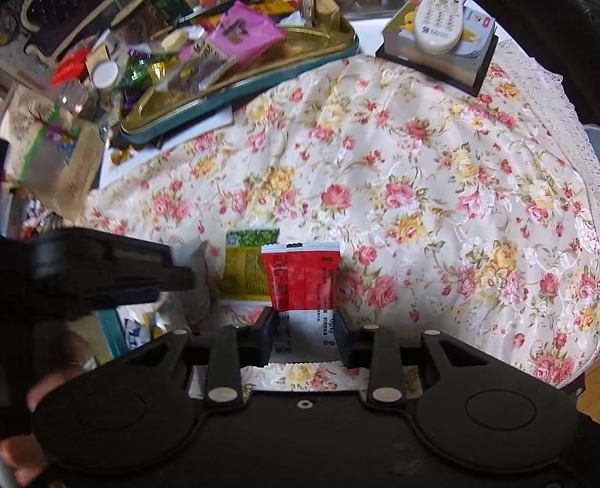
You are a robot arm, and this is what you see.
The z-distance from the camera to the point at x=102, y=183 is 32.2 cm.
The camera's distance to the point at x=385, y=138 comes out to 24.6 cm.
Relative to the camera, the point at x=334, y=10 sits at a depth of 22.9 cm.
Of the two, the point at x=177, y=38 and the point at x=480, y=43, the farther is the point at x=177, y=38.
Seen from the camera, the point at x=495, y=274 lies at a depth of 20.3 cm.
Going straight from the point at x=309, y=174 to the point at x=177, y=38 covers 24.8 cm.
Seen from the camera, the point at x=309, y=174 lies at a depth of 25.5 cm.
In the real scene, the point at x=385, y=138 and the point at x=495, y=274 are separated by 16.1 cm, point to point.
